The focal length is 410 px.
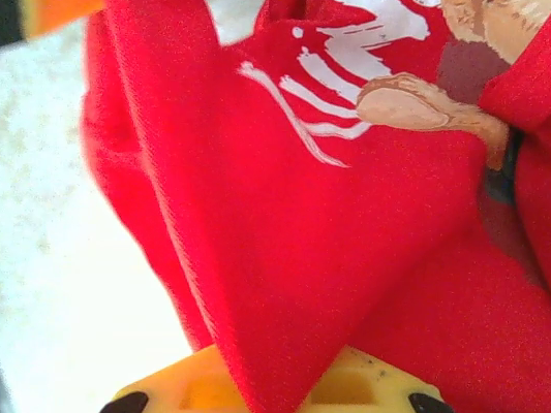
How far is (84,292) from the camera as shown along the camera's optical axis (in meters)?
0.31

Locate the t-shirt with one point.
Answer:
[299,284]

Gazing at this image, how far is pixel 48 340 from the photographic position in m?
0.32

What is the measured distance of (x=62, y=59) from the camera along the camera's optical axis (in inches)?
17.35

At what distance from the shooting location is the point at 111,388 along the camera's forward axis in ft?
0.89

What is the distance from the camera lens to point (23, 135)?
1.431 feet

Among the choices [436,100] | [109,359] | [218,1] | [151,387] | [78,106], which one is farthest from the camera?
[78,106]

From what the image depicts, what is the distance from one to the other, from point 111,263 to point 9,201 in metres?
0.19

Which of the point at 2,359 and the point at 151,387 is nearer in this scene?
the point at 151,387

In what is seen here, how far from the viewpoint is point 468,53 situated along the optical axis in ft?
0.61

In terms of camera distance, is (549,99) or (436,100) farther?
(436,100)

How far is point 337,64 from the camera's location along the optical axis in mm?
183

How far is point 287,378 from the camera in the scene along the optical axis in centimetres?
6.7

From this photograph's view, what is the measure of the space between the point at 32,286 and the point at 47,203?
0.247 ft

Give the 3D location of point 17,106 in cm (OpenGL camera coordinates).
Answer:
(-30.0, 11.6, -46.6)

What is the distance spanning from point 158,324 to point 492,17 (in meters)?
0.26

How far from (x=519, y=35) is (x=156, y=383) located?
0.675 feet

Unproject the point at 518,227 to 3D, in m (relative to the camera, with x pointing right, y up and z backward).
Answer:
(0.096, -0.008, -0.159)
